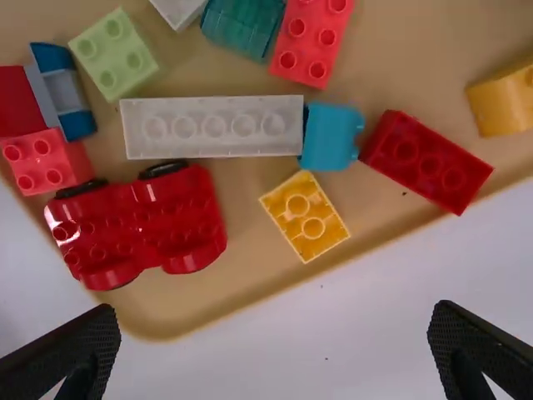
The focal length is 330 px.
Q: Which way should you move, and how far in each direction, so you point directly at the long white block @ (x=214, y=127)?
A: left: 3.3 centimetres and up: 3.2 centimetres
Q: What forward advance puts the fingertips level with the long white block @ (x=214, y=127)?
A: 10.8 centimetres
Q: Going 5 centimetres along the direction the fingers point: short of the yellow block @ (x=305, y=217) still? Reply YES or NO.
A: YES
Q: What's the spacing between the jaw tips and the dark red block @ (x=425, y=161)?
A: 13.0 centimetres
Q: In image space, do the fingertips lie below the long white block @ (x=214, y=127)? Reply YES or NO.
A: YES
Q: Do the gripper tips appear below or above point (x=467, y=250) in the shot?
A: below
